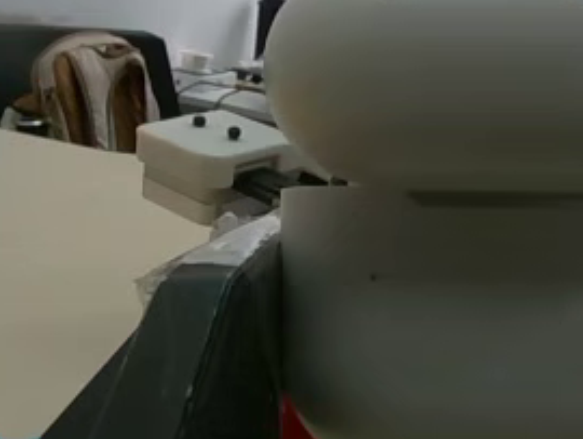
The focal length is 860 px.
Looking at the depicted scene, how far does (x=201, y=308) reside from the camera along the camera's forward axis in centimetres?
7.7

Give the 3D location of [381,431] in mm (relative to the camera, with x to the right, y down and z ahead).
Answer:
(9, 22, 87)

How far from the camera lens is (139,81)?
1.074 meters

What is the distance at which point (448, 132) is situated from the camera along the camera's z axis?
7.6 centimetres

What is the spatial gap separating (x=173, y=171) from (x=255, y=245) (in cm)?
25.0

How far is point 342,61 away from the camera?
0.075 m

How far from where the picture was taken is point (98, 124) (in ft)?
3.347

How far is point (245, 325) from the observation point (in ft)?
0.262

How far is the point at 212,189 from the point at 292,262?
0.788ft

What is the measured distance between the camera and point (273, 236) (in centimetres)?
9.6

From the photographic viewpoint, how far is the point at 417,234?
0.281ft

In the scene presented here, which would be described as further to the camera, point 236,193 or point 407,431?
point 236,193

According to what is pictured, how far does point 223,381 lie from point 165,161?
0.273 metres

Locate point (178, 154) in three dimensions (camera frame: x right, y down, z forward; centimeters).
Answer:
(-4.2, -2.5, 33.3)

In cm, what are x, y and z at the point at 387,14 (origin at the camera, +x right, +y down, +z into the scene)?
(0.8, -1.8, 7.4)

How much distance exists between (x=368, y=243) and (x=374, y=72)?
20mm

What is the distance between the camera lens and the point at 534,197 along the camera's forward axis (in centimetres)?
8.3

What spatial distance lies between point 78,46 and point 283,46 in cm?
98.1
